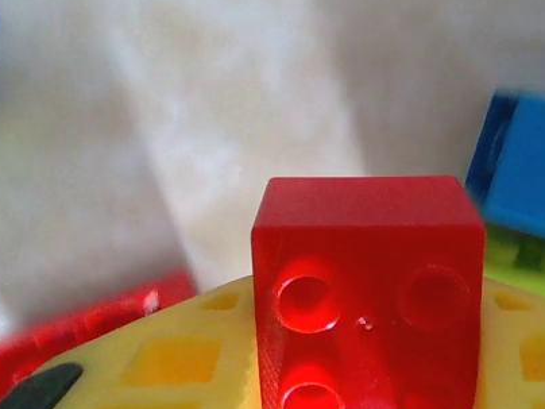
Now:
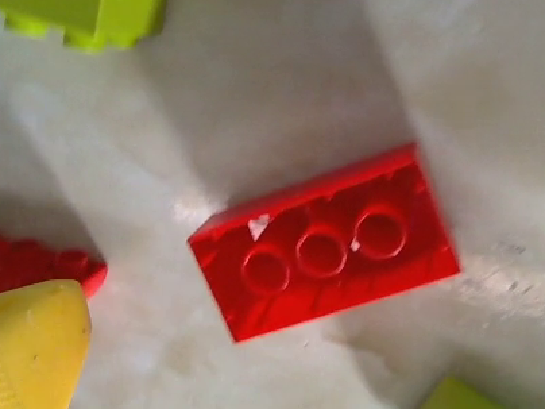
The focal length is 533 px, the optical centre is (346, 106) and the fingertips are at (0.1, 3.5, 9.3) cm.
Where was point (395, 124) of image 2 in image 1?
[168, 252]
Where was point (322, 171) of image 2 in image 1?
[104, 293]
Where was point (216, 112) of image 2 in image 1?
[17, 239]
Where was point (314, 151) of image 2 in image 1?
[101, 275]
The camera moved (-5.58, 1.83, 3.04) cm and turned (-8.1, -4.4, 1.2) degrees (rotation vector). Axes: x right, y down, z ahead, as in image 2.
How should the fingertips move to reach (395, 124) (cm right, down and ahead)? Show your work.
In image 1: (168, 252)
Lens distortion: small
With the camera's turn undone = (168, 252) rotated by (8.1, 4.4, -1.2) degrees = (219, 174)
Shift in x = 219 - 395 = -176 px
Pixels from centre = 219 - 346 = -127 px
Depth = (focal length * move right - pixels from centre * move ahead) / shift = (533 * (-5.58) - (-127) * 3.04) / (-176) = (-2974.14 - (-386.08)) / (-176) = -2588.06 / (-176) = 14.7 cm
Right of the camera = (x - centre x) * depth / focal length = (395 - 346) * 14.7 / 533 = 1.4 cm
Down from the camera = (y - centre y) * depth / focal length = (124 - 106) * 14.7 / 533 = 0.5 cm
From the fingertips = (right, down, depth) - fingertips = (1.4, 0.5, 14.7) - (0.1, 3.5, 9.3) = (1.3, -3.0, 5.4) cm
Would the fingertips close on that exact spot? no
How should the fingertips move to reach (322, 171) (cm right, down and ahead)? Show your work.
In image 1: (104, 293)
Lens distortion: small
With the camera's turn undone = (104, 293) rotated by (8.1, 4.4, -1.2) degrees = (163, 212)
Shift in x = 163 - 322 = -159 px
Pixels from centre = 163 - 346 = -183 px
Depth = (focal length * move right - pixels from centre * move ahead) / shift = (533 * (-5.58) - (-183) * 3.04) / (-159) = (-2974.14 - (-556.32)) / (-159) = -2417.82 / (-159) = 15.2 cm
Right of the camera = (x - centre x) * depth / focal length = (322 - 346) * 15.2 / 533 = -0.7 cm
Down from the camera = (y - centre y) * depth / focal length = (171 - 106) * 15.2 / 533 = 1.9 cm
From the fingertips = (right, down, depth) - fingertips = (-0.7, 1.9, 15.2) - (0.1, 3.5, 9.3) = (-0.8, -1.6, 5.9) cm
Would the fingertips close on that exact spot? no
